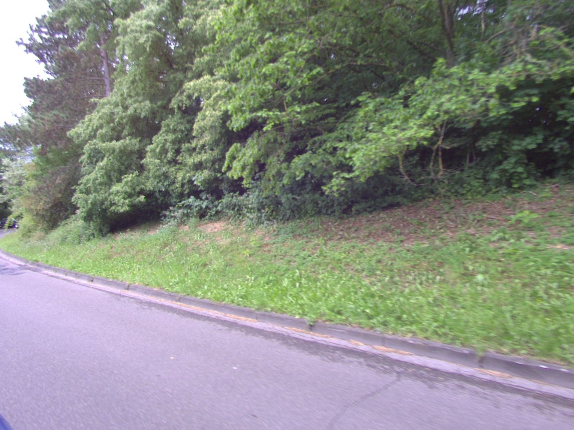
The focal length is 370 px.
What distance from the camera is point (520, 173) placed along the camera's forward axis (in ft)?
25.5

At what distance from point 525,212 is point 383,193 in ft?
10.3

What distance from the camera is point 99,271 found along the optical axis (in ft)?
34.9

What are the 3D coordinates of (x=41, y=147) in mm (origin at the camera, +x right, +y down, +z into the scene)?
(-12237, -3279, 18247)

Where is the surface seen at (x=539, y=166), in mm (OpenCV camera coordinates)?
(5798, -1093, 8800)

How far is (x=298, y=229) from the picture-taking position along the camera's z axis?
957 centimetres

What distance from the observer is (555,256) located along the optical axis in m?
5.22

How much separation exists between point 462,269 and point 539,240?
4.91ft

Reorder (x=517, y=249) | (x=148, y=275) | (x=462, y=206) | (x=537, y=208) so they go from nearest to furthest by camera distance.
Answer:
(x=517, y=249) < (x=537, y=208) < (x=462, y=206) < (x=148, y=275)

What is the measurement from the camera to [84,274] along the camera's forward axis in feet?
33.8

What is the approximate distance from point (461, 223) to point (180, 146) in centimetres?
945

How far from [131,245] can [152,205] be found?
178 centimetres

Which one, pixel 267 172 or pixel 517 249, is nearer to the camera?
pixel 517 249

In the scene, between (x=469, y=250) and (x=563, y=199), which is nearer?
(x=469, y=250)

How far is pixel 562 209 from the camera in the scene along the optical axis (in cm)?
657

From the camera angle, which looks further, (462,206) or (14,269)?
(14,269)

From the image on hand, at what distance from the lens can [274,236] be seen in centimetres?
945

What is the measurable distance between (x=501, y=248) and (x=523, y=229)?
0.76m

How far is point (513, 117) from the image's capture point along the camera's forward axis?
752cm

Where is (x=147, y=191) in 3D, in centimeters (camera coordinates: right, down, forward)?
(-495, -81, 1313)

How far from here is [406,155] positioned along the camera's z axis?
681 cm

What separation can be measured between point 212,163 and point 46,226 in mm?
13531

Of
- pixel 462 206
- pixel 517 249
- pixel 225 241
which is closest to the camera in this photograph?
pixel 517 249
